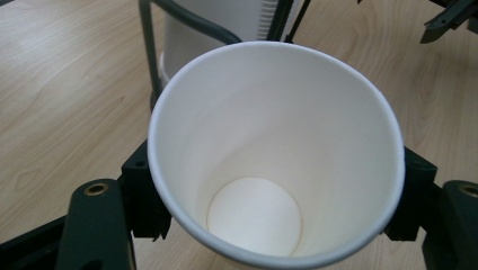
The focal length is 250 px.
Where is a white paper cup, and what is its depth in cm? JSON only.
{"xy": [276, 144], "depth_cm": 11.4}
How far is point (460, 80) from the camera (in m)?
0.347
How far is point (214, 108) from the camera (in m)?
0.092
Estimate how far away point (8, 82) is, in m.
0.228
